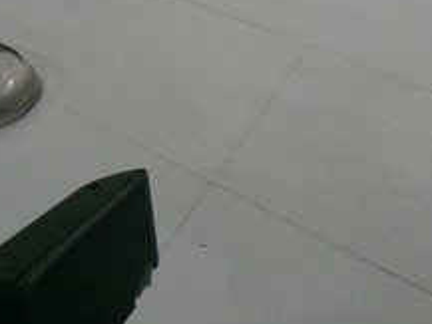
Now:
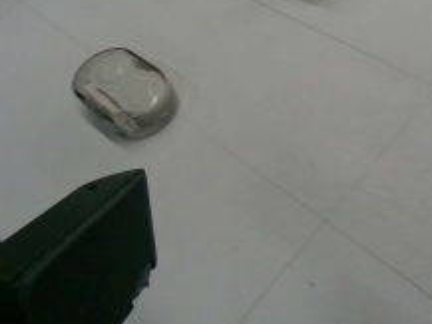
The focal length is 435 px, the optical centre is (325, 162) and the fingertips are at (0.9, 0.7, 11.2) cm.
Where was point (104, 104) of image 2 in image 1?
out of view
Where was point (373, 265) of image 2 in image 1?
[264, 218]
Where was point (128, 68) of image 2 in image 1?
out of view
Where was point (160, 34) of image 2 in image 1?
[13, 16]
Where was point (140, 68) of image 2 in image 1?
out of view
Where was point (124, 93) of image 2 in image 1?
out of view
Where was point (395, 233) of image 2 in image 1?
[283, 186]
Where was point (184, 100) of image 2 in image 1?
[48, 81]
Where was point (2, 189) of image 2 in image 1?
out of view
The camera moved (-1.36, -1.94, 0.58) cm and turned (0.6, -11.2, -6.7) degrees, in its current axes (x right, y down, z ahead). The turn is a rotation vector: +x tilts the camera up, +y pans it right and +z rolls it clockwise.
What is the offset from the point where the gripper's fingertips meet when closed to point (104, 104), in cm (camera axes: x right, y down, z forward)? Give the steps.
Match in image 1: out of view, so can't triangulate
Estimated depth ≈ 23.7 cm
Right of the camera ≈ -12.2 cm
Down from the camera ≈ -3.2 cm
Offset = (right, down, depth) - fingertips = (-12.2, -3.2, 23.7) - (0.9, 0.7, 11.2) = (-13.1, -3.9, 12.5) cm
Would closing now pinch that exact spot? no
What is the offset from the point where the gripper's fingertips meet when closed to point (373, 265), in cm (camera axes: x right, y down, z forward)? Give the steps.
Match in image 1: (264, 218)
Lens distortion: small
With the camera's turn undone = (264, 218) rotated by (-0.6, 11.2, 6.7) degrees = (343, 220)
Shift in y = 220 - 265 = -45 px
Pixels from centre = 220 - 162 = 58 px
Depth = (focal length · move down - pixels from centre · move ahead) / shift = (435 · (-1.94) - 58 · 0.58) / (-45) = (-843.9 - 33.64) / (-45) = -877.54 / (-45) = 19.5 cm
Right of the camera = (x - centre x) · depth / focal length = (373 - 325) · 19.5 / 435 = 2.2 cm
Down from the camera = (y - centre y) · depth / focal length = (265 - 162) · 19.5 / 435 = 4.6 cm
Offset = (right, down, depth) - fingertips = (2.2, 4.6, 19.5) - (0.9, 0.7, 11.2) = (1.3, 3.9, 8.3) cm
Would closing now pinch that exact spot? no
